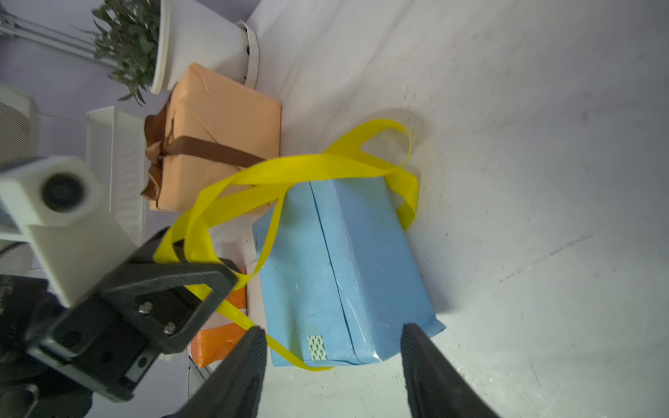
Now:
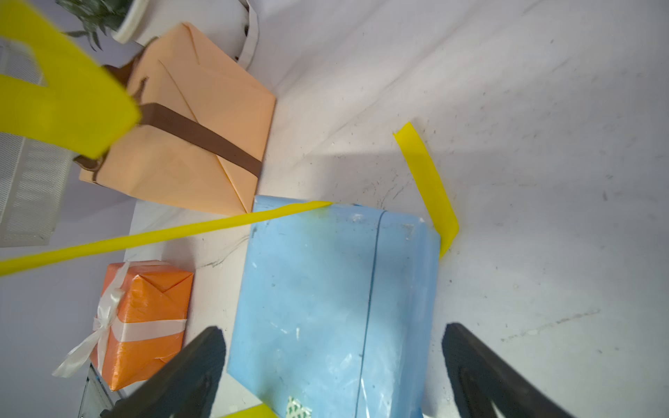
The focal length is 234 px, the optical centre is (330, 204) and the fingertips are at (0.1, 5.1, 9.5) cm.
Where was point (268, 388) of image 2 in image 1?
[294, 342]
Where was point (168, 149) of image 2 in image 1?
[199, 170]
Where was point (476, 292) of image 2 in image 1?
[471, 240]
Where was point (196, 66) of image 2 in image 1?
[207, 96]
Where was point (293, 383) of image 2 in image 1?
[306, 325]
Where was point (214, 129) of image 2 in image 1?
[231, 145]
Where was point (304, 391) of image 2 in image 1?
[312, 323]
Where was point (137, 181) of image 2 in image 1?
[182, 200]
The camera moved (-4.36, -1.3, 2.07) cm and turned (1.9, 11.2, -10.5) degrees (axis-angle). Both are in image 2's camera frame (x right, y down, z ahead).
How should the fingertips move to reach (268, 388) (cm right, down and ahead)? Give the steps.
Same point in image 1: (294, 342)
Lens distortion: small
With the camera's turn undone = (294, 342) rotated by (-1.9, -11.2, 10.5) degrees = (216, 348)
Shift in x = 216 - 268 = -52 px
Pixels from centre = 216 - 330 = -114 px
Depth = (focal length * move right - pixels from centre * move ahead) / shift = (234 * (-4.36) - (-114) * 2.07) / (-52) = (-1020.24 - (-235.98)) / (-52) = -784.26 / (-52) = 15.1 cm
Right of the camera ~ -4.0 cm
Down from the camera ~ 11.1 cm
From the fingertips = (right, down, depth) - fingertips = (-4.0, 11.1, 15.1) - (0.1, 5.1, 9.5) = (-4.1, 6.0, 5.6) cm
Between the fingers? no
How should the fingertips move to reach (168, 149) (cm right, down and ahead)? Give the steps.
Same point in image 1: (199, 170)
Lens distortion: small
With the camera's turn undone = (199, 170) rotated by (-1.9, -11.2, 10.5) degrees = (141, 143)
Shift in x = 141 - 168 = -27 px
Pixels from centre = 141 - 330 = -189 px
Depth = (focal length * move right - pixels from centre * move ahead) / shift = (234 * (-4.36) - (-189) * 2.07) / (-27) = (-1020.24 - (-391.23)) / (-27) = -629.01 / (-27) = 23.3 cm
Right of the camera ~ -16.2 cm
Down from the camera ~ -5.1 cm
From the fingertips = (right, down, depth) - fingertips = (-16.2, -5.1, 23.3) - (0.1, 5.1, 9.5) = (-16.3, -10.2, 13.8) cm
Between the fingers? no
